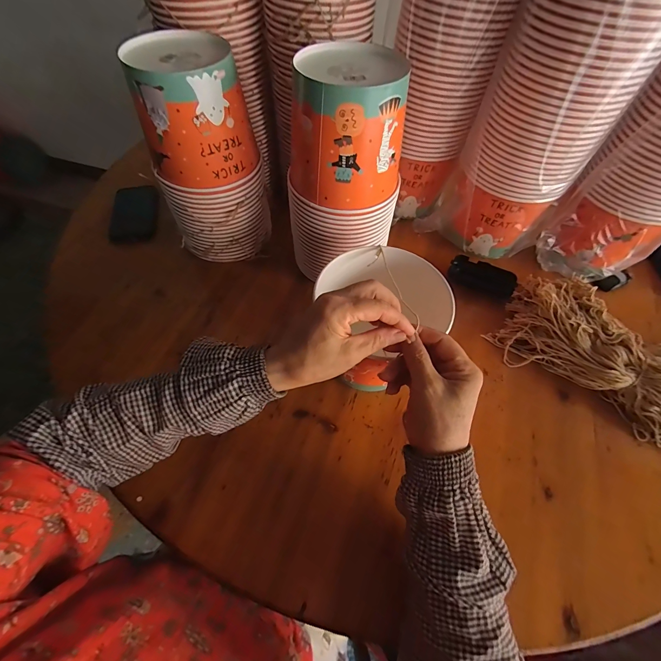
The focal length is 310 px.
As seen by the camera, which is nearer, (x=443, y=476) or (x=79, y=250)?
(x=443, y=476)

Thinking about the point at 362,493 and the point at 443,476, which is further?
the point at 362,493

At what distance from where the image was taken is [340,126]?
1.098ft

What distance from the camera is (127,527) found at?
0.987 m

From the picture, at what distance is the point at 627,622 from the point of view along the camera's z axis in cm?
31.1

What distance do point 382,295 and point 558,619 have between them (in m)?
0.378

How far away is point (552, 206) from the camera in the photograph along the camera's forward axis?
50.3cm

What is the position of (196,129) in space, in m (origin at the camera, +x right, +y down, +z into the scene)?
(-0.167, -0.251, 0.385)

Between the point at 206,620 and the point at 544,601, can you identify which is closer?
the point at 206,620

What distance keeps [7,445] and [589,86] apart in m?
0.660

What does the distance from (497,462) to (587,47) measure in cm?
47.4

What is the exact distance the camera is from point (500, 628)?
9.64 inches

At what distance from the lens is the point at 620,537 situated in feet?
1.167

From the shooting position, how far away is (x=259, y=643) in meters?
0.278

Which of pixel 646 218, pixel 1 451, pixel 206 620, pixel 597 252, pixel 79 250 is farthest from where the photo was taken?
pixel 79 250

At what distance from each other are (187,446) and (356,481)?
0.217 m

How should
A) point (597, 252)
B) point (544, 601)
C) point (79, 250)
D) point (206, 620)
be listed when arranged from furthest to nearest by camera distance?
point (79, 250) > point (597, 252) > point (544, 601) > point (206, 620)

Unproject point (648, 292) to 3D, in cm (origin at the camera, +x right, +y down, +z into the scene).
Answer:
(55.9, -6.6, 54.4)

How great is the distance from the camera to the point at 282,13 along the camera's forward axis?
42.4 cm

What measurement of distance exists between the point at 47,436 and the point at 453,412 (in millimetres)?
336

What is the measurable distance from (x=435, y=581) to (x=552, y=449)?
0.854 feet

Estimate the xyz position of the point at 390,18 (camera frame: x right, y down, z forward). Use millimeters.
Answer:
(87, -451, 449)

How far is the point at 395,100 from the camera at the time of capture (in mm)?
336
